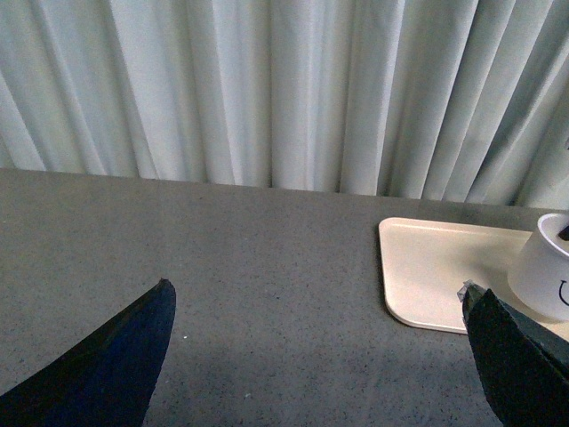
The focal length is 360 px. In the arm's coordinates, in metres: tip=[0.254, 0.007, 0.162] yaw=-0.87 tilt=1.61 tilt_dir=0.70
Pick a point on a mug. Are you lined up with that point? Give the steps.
Mug: pixel (538, 275)
Going straight down, the gripper lands: below the image
Offset right in the image ≈ 0.254 m
Offset up in the image ≈ 0.206 m
Image right, in the arm's axes = (cos(yaw), sin(yaw)) = (cos(-0.87), sin(-0.87)) = (0.645, -0.764)
Image up, in the arm's axes = (-sin(yaw), cos(yaw)) = (0.764, 0.645)
Move = offset right × image right + offset up × image up = 0.254 × (0.645, -0.764) + 0.206 × (0.764, 0.645) = (0.321, -0.061) m
New position = tip + move = (0.254, 0.007) + (0.321, -0.061) = (0.575, -0.054) m
Distance to move = √(0.321² + (-0.061)²) = 0.327 m
Lined up (within 0.02 m)? 0.327 ≥ 0.02, so no
